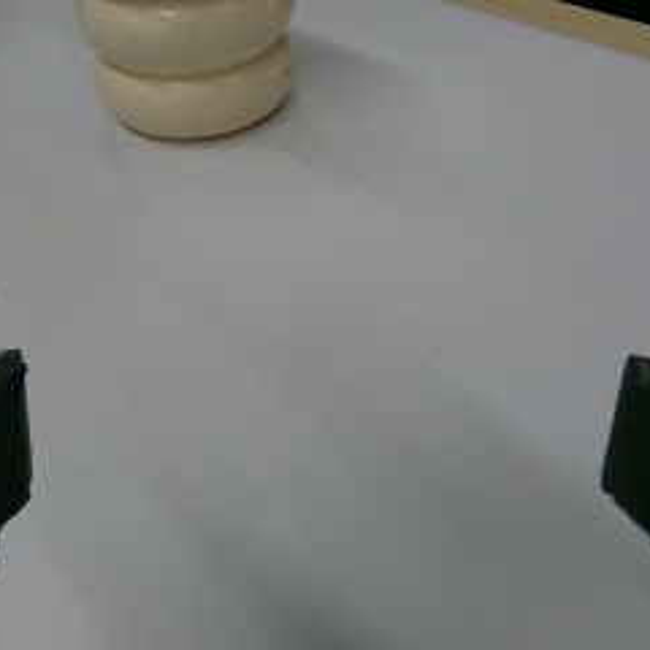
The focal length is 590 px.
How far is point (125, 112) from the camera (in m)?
0.280
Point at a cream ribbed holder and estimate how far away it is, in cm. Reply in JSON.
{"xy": [196, 55], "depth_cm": 25.3}
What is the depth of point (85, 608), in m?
0.154
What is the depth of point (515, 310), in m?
0.208
